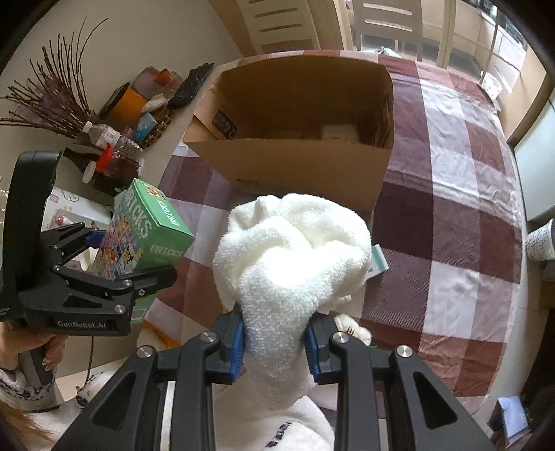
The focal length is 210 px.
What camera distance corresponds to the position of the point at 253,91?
0.284 metres

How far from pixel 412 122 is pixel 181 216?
1.648 ft

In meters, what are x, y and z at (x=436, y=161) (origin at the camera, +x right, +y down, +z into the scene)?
(0.268, -0.128, 0.260)

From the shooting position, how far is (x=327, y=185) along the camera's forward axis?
25.2 cm

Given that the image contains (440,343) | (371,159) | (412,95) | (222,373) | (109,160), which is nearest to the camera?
(222,373)

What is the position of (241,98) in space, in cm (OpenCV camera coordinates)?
(-5.3, -22.9, 29.1)

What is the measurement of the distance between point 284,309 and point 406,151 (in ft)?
1.116

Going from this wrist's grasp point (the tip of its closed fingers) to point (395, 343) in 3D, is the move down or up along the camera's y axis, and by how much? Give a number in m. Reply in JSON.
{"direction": "down", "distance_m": 0.111}

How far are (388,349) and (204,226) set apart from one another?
38.3 cm

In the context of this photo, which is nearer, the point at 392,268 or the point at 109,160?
the point at 392,268

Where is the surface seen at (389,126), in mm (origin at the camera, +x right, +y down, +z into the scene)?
(114, -111, 167)

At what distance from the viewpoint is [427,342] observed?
21.9 centimetres

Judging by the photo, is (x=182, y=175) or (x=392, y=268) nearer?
(x=392, y=268)

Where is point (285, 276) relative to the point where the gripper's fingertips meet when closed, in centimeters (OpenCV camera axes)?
(0.4, -1.9, -3.2)

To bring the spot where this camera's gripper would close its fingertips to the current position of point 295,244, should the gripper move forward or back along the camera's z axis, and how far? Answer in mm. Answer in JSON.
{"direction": "back", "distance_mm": 21}

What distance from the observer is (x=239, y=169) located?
0.279 meters

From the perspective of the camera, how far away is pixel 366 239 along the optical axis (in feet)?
0.354

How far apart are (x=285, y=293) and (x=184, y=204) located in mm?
408

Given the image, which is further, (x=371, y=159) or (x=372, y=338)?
(x=372, y=338)

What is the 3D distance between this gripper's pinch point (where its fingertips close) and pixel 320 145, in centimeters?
13.4

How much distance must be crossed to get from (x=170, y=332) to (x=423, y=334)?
0.468 metres

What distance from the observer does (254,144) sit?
0.202 m

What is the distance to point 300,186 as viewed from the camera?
0.279m

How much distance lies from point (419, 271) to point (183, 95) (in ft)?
2.456

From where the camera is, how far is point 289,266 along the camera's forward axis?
10.1 cm

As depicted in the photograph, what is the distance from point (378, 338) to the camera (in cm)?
25.0

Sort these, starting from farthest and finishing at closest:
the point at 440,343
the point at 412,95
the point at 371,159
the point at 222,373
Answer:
the point at 412,95, the point at 440,343, the point at 371,159, the point at 222,373
